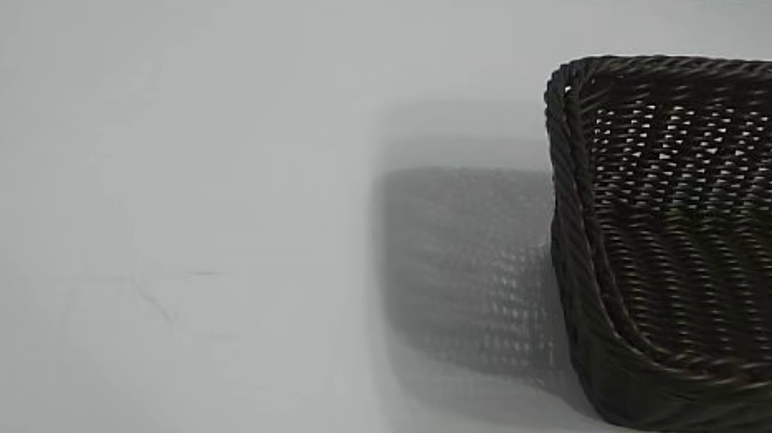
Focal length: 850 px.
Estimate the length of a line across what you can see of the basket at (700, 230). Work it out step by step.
Real size ≈ 18.8 cm
Edge pixels: (696, 58), (696, 432)
Size in the image = 432 − 58 = 374 px
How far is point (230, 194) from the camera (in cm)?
50.3
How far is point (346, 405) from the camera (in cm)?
41.4
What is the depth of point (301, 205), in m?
0.50
